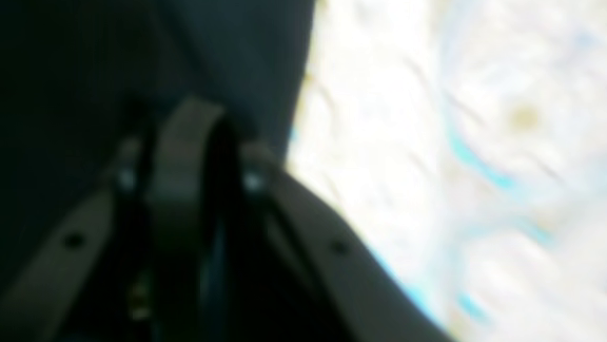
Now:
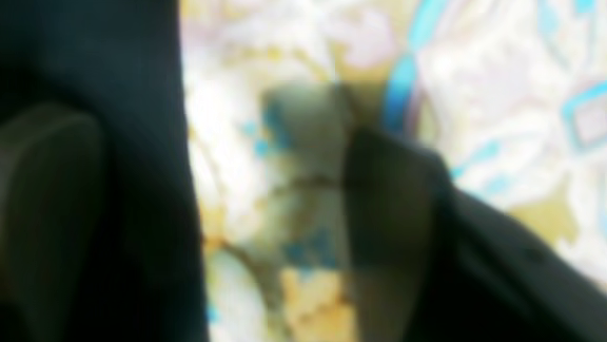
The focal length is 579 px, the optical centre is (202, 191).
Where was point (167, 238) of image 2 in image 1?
[289, 77]
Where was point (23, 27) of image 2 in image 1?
out of view
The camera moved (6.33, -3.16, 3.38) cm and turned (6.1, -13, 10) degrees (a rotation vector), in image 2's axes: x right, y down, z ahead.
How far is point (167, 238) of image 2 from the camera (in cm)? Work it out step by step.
In image 1: (289, 77)
Lens distortion: small
Corrected for the turn = (289, 77) rotated by (-6.1, 13, -10) degrees = (410, 110)
Shift in x = 410 - 167 = 243 px
Pixels from centre = 410 - 202 = 208 px
Depth = (focal length · move right - pixels from centre · move ahead) / shift = (579 · 6.33 - 208 · 3.38) / 243 = (3665.07 - 703.04) / 243 = 2962.03 / 243 = 12.2 cm
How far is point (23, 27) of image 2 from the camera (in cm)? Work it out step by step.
In image 1: out of view, so can't triangulate
Depth ≈ 11.1 cm
